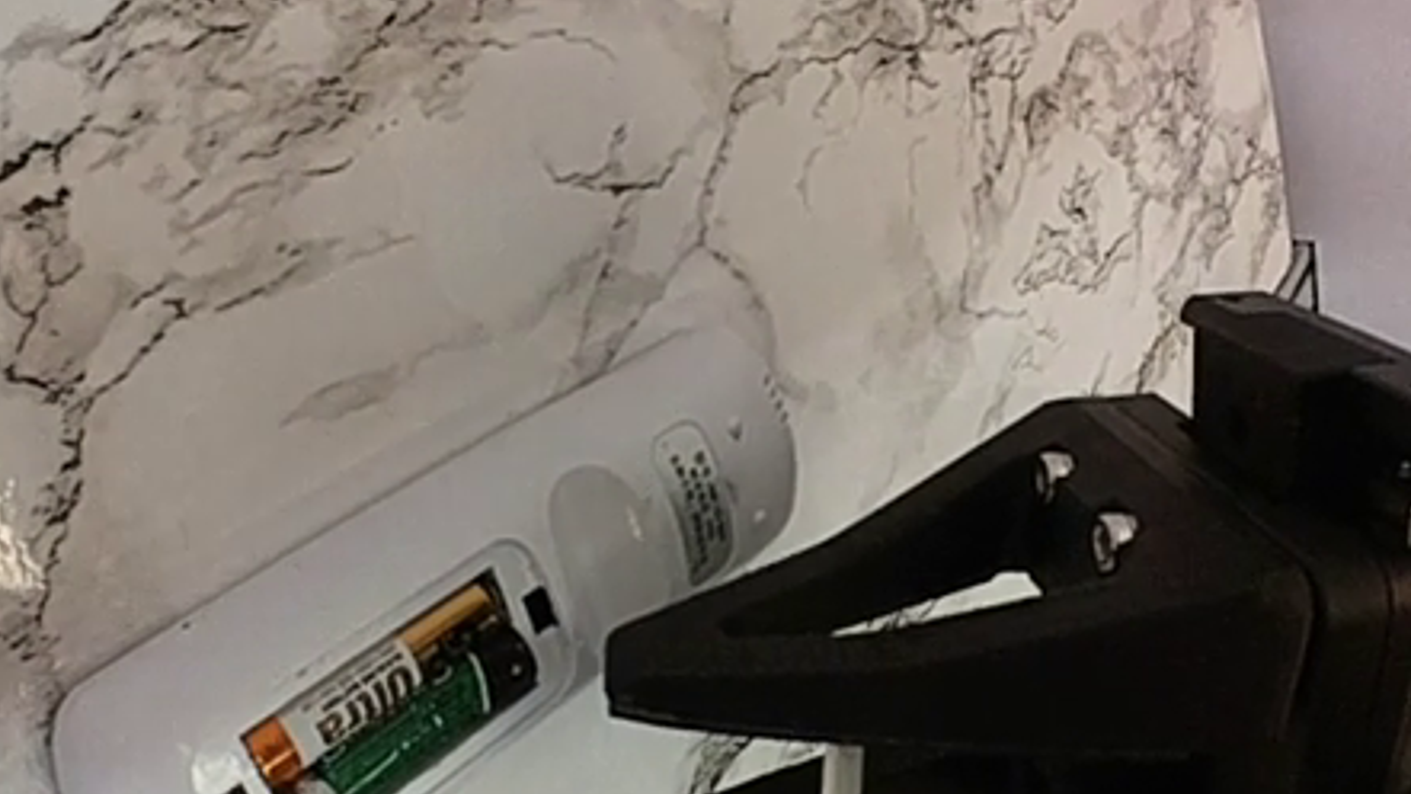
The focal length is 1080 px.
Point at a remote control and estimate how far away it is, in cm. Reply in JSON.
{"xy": [164, 792], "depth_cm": 11.8}
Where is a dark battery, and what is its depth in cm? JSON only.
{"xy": [411, 731], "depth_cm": 14.6}
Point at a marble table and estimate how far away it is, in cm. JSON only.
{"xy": [356, 104], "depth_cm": 14.8}
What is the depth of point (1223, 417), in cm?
13.2
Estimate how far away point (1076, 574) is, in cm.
13.6
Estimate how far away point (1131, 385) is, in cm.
37.9
